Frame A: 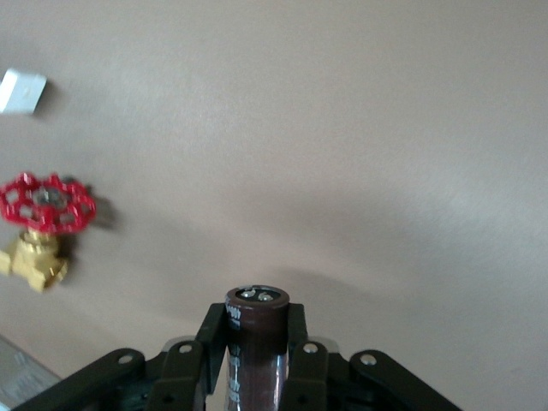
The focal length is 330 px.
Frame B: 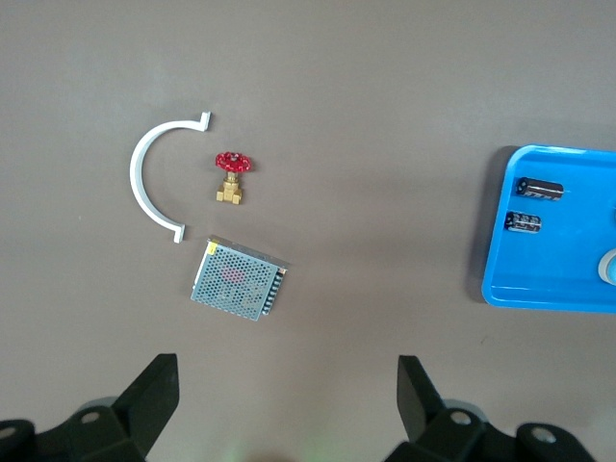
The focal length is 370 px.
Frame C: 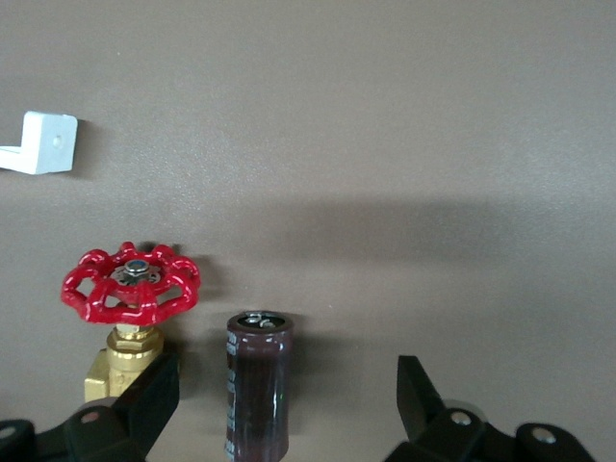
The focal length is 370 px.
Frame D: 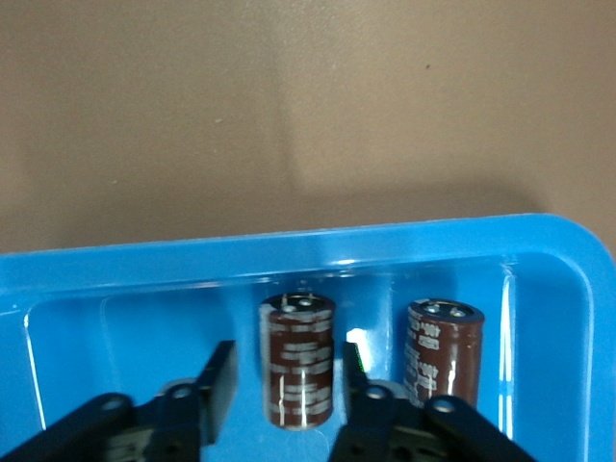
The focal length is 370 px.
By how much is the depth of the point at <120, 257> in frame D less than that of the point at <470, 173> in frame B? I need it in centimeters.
46.9 cm
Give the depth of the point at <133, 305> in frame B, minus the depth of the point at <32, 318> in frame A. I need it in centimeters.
37.0 cm
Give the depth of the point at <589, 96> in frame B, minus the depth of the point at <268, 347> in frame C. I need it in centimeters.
41.7 cm
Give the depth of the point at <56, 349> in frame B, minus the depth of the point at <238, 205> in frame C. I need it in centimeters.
44.7 cm
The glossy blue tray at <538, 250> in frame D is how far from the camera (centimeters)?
approx. 13.4 cm
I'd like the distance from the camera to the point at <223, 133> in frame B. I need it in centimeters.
approx. 55.6 cm
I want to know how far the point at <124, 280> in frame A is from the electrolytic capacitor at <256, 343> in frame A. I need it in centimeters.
approx. 14.2 cm
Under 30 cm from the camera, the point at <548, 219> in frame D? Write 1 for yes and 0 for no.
1
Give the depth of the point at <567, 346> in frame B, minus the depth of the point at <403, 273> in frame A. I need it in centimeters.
44.3 cm
